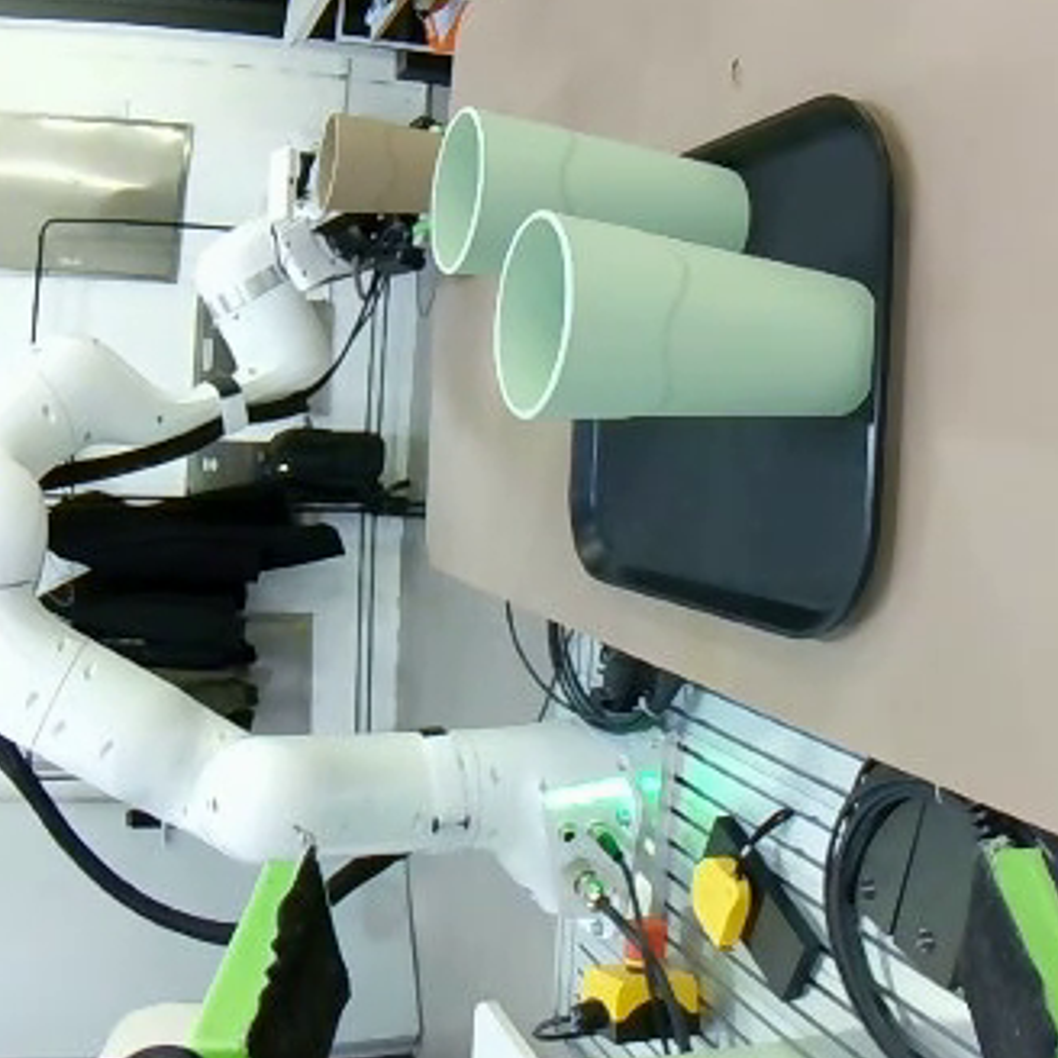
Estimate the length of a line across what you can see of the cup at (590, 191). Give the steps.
Real size: about 17.1 cm
Edge pixels: (433, 191), (746, 191)
Size in the image = 746 - 433 = 313 px
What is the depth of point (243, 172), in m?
4.010
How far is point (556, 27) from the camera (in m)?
0.895
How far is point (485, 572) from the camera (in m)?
1.024
